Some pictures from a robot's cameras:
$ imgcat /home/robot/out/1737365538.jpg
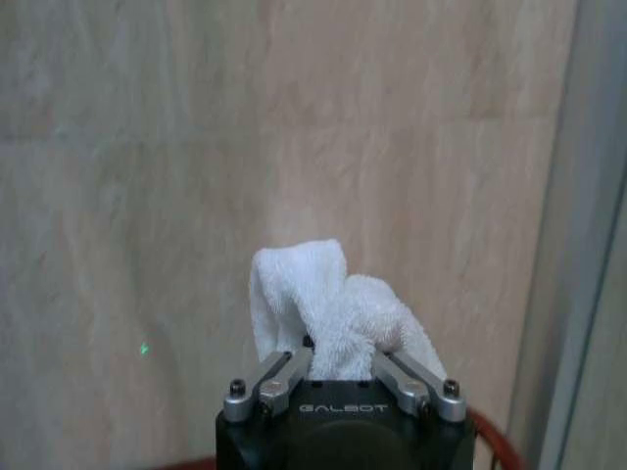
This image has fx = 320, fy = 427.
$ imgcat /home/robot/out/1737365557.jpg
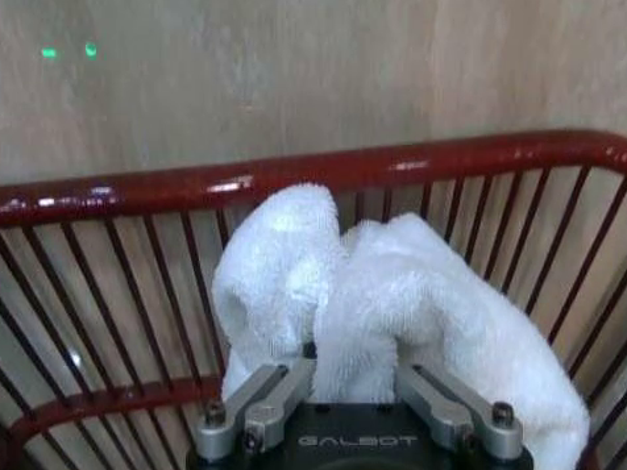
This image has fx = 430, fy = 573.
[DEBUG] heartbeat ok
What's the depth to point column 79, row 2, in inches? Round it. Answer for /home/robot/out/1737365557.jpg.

7 inches

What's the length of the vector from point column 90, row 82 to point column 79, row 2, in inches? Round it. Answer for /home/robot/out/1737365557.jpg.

1 inch

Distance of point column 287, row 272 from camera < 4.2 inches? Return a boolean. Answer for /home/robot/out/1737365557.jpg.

false

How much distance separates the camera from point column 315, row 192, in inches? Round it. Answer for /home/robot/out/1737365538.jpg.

10 inches

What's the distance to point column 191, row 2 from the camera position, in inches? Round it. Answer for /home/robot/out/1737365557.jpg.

7 inches

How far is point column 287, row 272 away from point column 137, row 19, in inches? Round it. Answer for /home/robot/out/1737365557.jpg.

4 inches

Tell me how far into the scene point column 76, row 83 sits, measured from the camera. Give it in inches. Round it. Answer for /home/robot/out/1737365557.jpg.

7 inches

